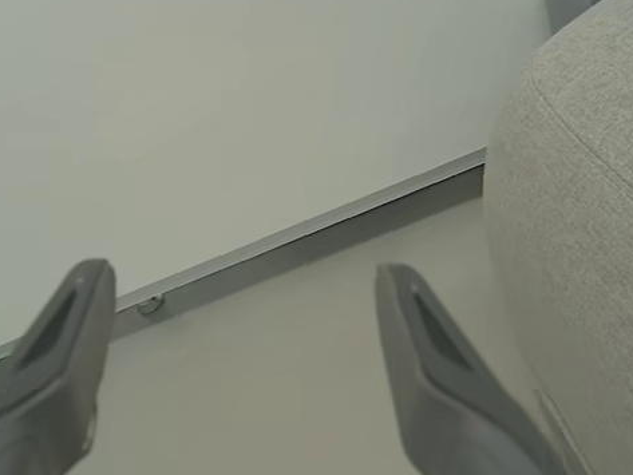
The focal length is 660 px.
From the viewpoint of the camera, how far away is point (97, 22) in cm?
57.7

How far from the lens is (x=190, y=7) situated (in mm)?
587

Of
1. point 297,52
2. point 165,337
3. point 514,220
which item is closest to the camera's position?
point 514,220

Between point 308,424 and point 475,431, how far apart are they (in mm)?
602

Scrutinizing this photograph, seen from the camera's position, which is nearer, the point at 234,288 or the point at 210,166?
the point at 210,166

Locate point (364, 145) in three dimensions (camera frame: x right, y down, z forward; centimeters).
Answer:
(5.0, -9.8, 71.2)

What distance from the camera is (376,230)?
0.82 m

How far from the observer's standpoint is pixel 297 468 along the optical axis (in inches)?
24.66

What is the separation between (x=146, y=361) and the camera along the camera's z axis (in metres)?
0.80

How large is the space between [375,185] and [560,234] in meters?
0.42

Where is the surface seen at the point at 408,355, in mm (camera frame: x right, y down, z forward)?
(12, 16, 93)

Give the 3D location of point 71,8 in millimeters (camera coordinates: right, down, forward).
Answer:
(-220, -207, 564)

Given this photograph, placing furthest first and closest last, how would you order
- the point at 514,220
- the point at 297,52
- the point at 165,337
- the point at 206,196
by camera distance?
the point at 165,337 > the point at 206,196 > the point at 297,52 > the point at 514,220

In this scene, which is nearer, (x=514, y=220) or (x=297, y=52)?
(x=514, y=220)

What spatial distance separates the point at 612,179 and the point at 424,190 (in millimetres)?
537

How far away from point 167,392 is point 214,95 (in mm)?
348

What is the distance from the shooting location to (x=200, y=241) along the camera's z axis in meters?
0.75

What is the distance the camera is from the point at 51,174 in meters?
0.66

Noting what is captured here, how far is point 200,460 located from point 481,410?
0.64 metres

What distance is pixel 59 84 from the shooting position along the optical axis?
1.987 feet

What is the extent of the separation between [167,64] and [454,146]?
31.8 centimetres

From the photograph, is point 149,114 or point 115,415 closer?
point 149,114

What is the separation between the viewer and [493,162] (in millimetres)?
415
